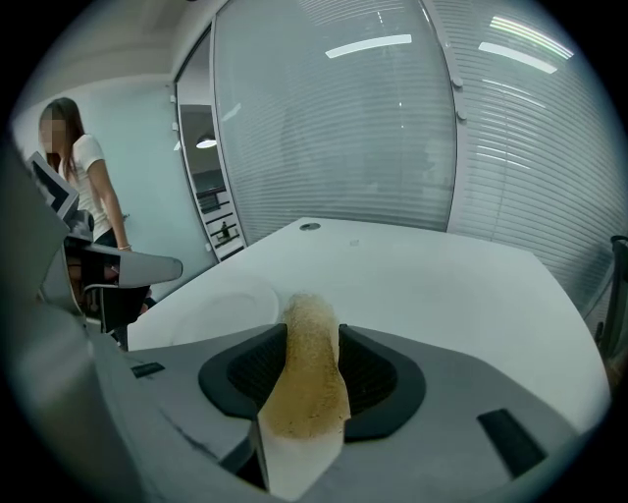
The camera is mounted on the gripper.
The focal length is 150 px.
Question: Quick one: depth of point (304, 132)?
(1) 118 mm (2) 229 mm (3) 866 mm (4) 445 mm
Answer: 4

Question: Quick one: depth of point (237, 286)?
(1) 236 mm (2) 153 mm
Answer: 1

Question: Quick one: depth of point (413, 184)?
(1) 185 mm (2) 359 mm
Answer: 2

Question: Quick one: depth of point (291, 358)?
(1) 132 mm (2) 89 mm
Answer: 2

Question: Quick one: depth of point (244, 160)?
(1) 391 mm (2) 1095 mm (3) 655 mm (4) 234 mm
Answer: 3

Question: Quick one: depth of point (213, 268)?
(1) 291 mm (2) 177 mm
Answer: 1

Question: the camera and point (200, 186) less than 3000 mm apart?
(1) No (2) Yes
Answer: 2

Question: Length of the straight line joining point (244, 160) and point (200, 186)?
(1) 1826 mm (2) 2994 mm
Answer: 1

